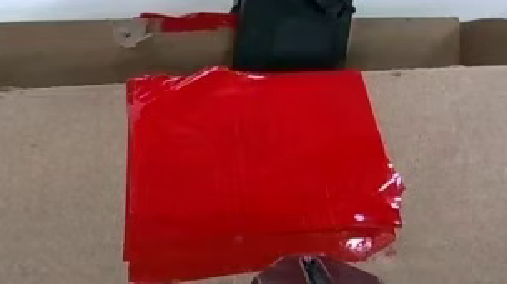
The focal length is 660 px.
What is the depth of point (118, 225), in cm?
11.0
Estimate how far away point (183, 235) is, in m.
0.110
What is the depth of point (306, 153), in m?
0.121
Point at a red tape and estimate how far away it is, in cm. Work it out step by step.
Location: (253, 170)
Edge pixels: (128, 184), (384, 152)
Size in the image = √((384 − 128)² + (184 − 152)²) = 258 px
Real size ≈ 4.7 cm
Distance = focal length × real size ÷ size in the image = 660 × 4.7 ÷ 258 = 12.0 cm
